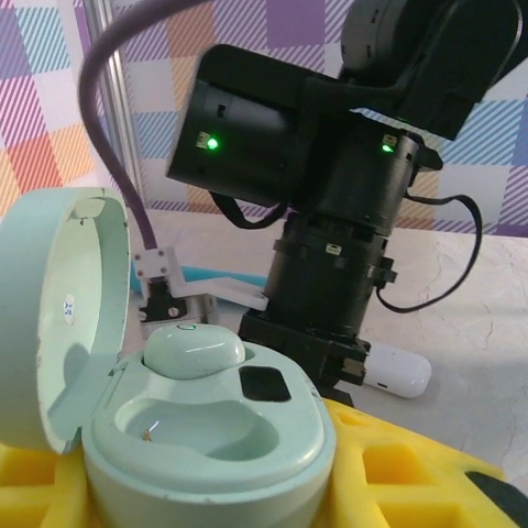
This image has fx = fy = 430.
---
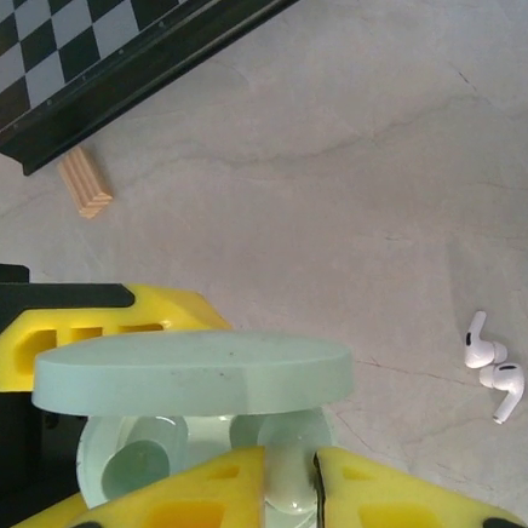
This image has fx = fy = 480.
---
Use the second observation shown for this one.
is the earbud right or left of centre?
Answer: right
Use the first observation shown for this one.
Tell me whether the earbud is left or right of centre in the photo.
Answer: left
